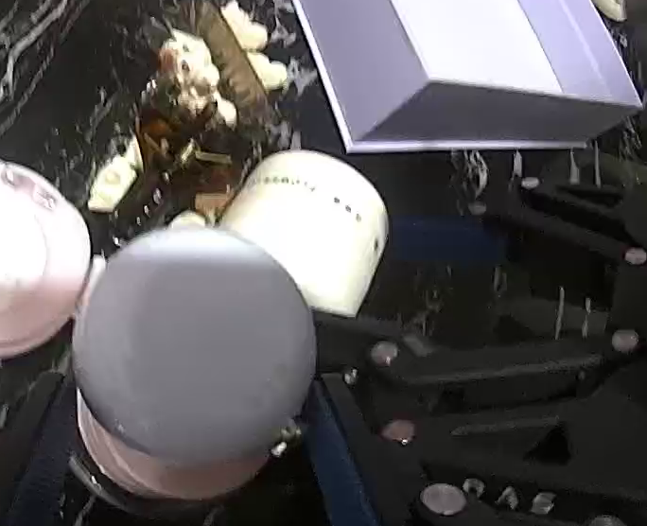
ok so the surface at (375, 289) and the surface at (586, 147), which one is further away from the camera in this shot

surface at (586, 147)

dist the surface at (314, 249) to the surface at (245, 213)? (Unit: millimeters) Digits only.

27

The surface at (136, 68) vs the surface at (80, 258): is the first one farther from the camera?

Yes.

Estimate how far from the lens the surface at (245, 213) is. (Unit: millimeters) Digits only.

196

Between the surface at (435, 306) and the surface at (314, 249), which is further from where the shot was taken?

surface at (435, 306)

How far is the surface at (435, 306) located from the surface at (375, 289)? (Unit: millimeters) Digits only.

36

